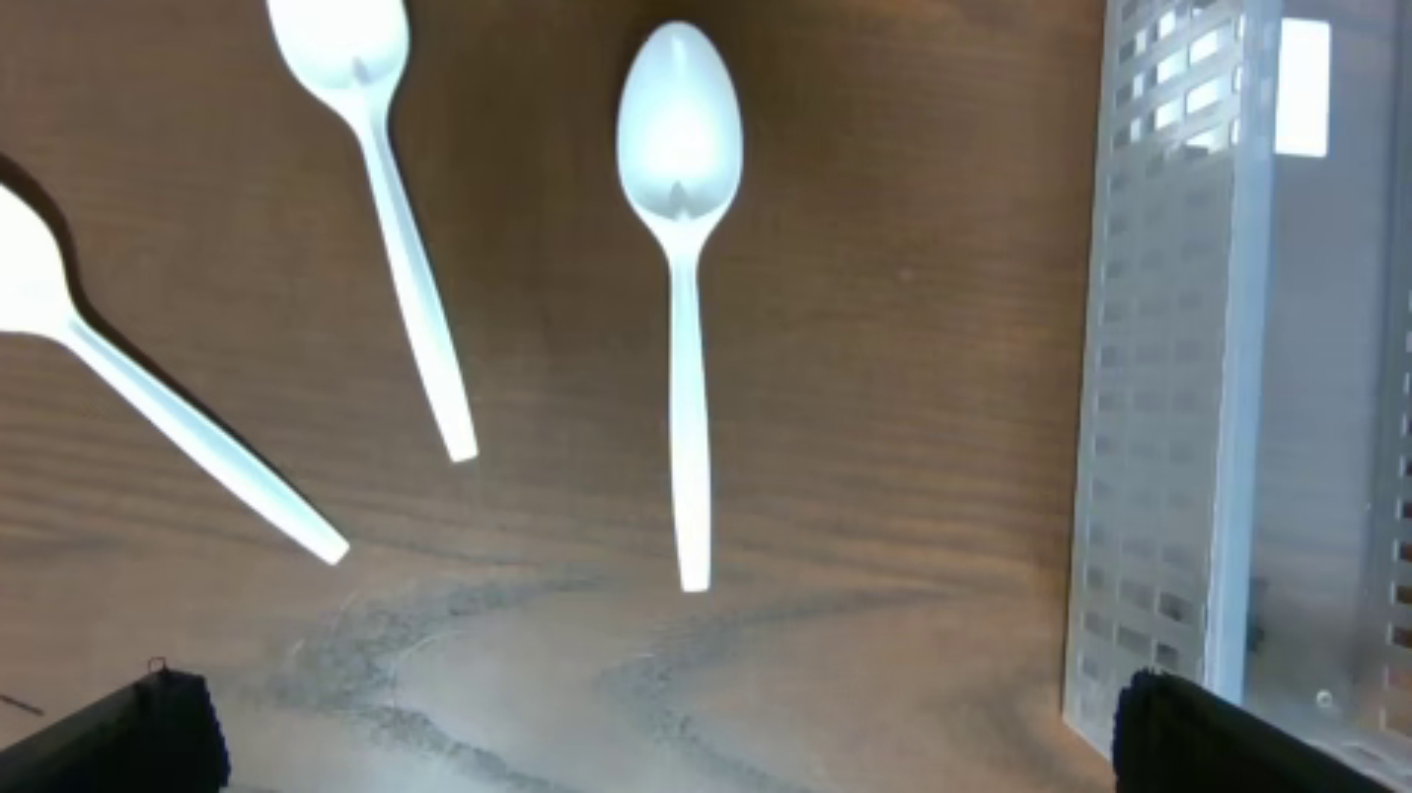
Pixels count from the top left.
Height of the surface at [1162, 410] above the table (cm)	4.4
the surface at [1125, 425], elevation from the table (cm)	2.5
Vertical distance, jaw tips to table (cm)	20.0
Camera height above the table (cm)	29.5
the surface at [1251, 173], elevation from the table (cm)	8.4
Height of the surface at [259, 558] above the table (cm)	0.0
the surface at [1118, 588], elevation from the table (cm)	2.6
